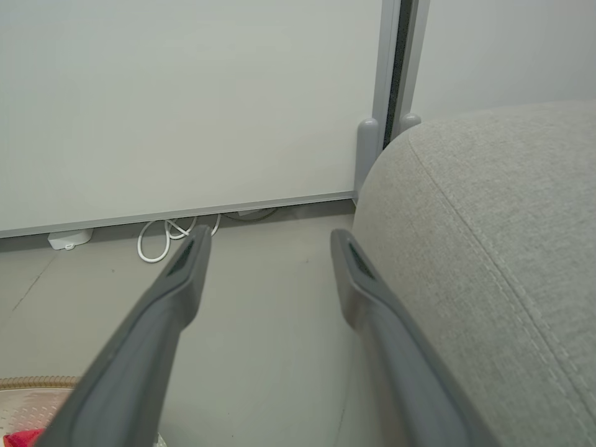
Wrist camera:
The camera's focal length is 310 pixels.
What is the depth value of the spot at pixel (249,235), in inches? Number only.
27.8
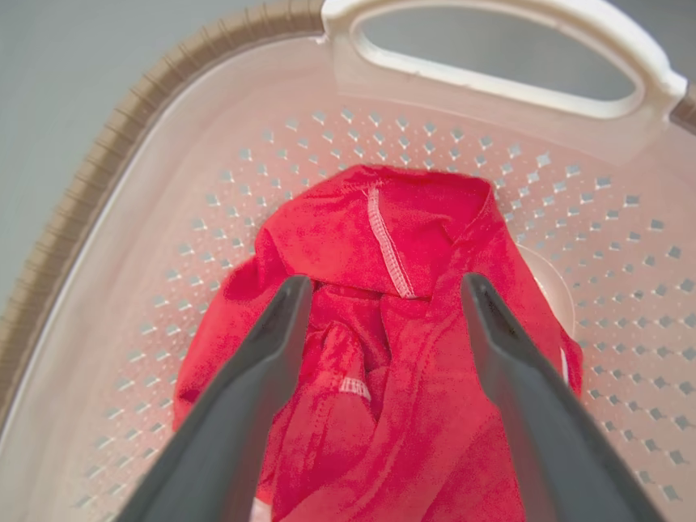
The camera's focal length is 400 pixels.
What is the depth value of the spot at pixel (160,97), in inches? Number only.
6.1
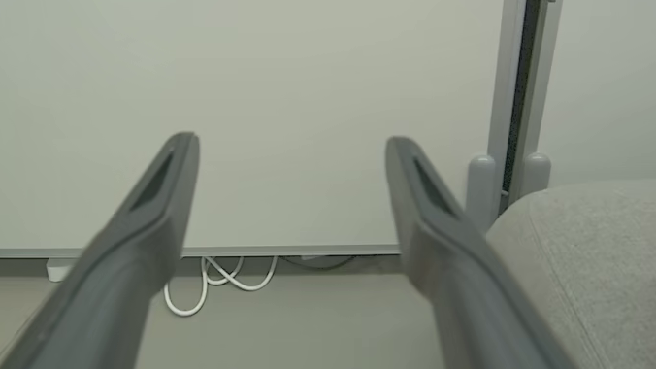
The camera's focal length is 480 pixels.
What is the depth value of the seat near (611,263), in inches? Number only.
14.2
